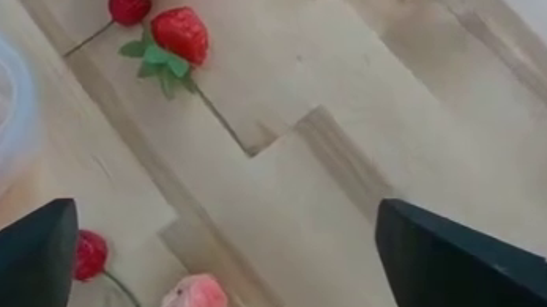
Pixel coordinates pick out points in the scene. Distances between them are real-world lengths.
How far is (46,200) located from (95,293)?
0.169 ft

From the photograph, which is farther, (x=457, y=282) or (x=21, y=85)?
(x=21, y=85)

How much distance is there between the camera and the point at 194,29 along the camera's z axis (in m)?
0.23

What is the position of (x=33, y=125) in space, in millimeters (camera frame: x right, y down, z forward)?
(-122, -14, 247)

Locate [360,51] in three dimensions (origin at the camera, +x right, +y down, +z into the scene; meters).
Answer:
(0.042, -0.051, 0.262)

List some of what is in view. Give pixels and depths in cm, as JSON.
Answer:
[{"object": "pink berry", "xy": [196, 303], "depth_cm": 21.6}, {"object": "tupperware", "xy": [14, 110], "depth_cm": 17.9}]

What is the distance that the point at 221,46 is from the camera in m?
0.26

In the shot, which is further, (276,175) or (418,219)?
(276,175)

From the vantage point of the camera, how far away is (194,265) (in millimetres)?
240

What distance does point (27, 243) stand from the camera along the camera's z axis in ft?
0.26

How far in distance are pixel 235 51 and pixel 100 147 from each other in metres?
0.08

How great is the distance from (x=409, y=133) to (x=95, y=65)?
159 millimetres

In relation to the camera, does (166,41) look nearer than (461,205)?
Yes

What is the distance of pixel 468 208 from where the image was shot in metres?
0.25

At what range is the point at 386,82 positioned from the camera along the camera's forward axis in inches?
10.22

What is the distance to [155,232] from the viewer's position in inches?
9.51

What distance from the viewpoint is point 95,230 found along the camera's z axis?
240 mm

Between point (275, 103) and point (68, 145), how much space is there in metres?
0.11
